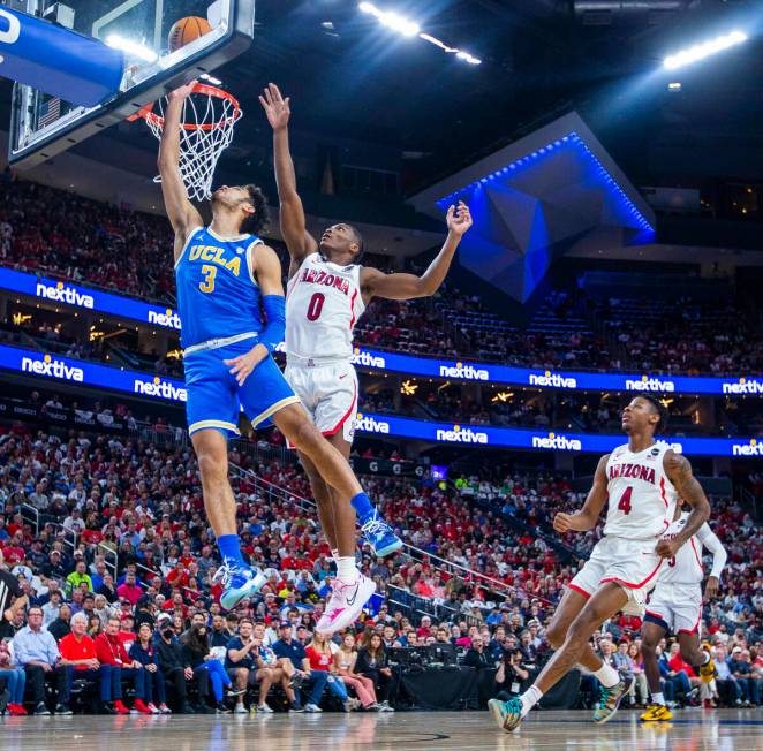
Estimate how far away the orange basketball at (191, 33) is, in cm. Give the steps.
Edges: (167, 42), (208, 20)
Actual span: about 35.1 cm
Apparent span = sqrt((208 - 167)^2 + (42 - 20)^2) = 47 px
Focal length: about 1030 px
Distance from the camera = focal length * actual span / apparent span = 1030 * 35.1 / 47 = 769.2 cm
